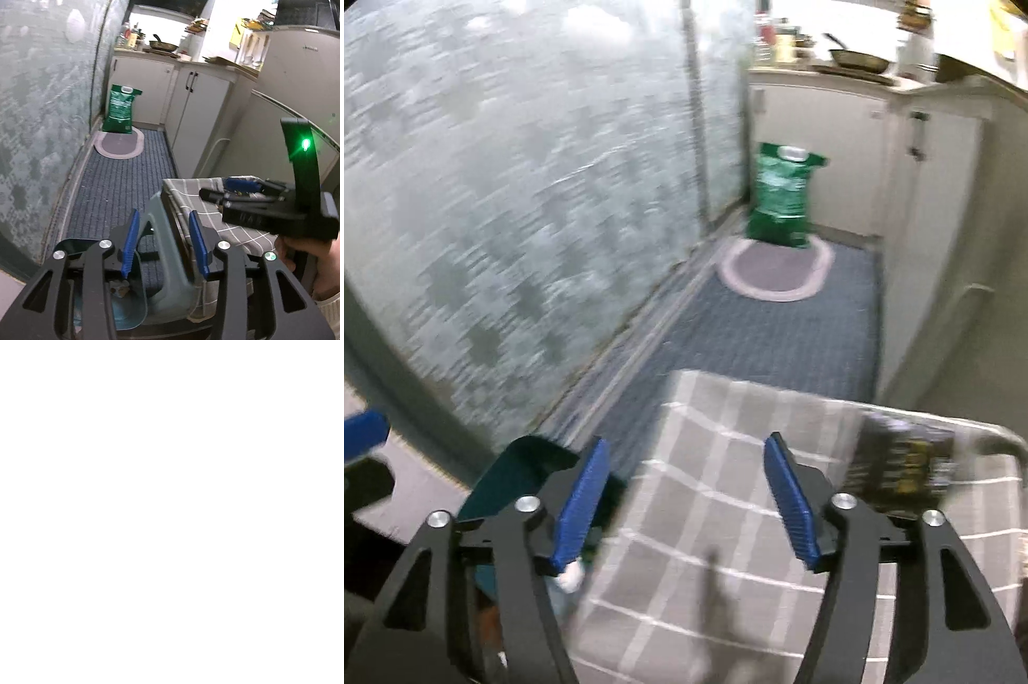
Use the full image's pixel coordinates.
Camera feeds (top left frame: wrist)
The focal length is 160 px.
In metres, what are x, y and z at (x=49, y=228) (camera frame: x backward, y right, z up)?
(-0.439, -0.437, -0.214)

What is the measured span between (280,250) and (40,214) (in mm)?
602

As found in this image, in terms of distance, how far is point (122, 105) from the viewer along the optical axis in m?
1.25

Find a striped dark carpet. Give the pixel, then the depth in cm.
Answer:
(118, 188), 86.5 cm

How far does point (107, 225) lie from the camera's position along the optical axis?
0.67 m

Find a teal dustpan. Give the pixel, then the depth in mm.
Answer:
[126, 308], 397 mm

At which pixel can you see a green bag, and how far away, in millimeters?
(121, 110), 1253 millimeters

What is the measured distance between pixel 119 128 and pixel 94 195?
73.0 centimetres

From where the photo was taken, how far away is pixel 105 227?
65.8cm

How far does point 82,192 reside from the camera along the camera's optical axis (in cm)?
77.0

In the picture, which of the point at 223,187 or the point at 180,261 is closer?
the point at 180,261

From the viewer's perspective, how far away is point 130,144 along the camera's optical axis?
4.088ft

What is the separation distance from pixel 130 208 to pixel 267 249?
2.221 ft

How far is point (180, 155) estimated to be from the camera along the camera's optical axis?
39.96 inches

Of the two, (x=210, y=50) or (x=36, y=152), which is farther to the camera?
(x=210, y=50)

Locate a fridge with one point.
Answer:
[308,91]

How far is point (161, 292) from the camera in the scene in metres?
0.24

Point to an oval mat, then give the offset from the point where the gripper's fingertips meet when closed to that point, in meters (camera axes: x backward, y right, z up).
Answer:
(119, 144), offset (-1.083, -0.389, 0.242)

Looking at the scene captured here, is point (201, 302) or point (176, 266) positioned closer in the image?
point (201, 302)

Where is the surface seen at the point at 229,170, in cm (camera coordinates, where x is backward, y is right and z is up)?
(-62.4, 24.1, -0.2)

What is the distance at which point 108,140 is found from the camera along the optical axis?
120.9 cm

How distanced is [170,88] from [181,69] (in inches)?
8.17

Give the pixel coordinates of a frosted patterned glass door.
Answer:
(21, 118)
